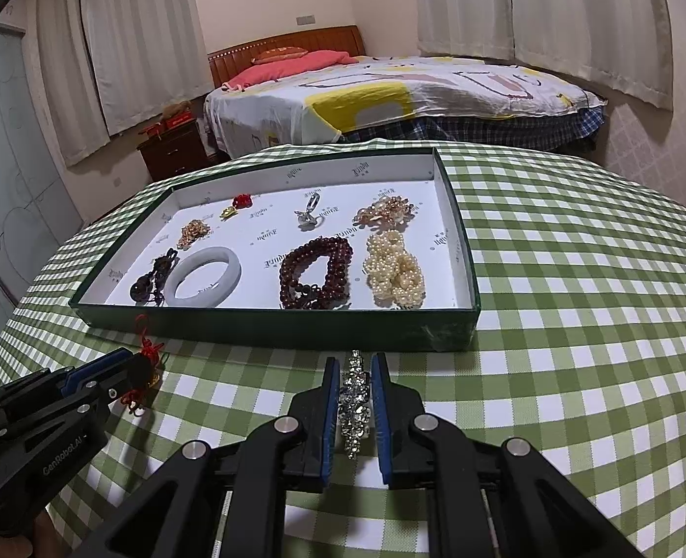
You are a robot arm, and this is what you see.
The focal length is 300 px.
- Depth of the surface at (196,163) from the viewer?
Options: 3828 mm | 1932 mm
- 1932 mm
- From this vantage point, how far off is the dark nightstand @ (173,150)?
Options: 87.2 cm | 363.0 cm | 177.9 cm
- 177.9 cm
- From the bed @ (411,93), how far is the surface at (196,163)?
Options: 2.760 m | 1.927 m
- 1.927 m
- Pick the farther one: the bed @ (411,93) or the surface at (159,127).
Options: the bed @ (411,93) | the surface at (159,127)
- the surface at (159,127)
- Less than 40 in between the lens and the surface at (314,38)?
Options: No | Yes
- No
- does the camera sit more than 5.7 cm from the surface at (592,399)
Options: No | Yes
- Yes
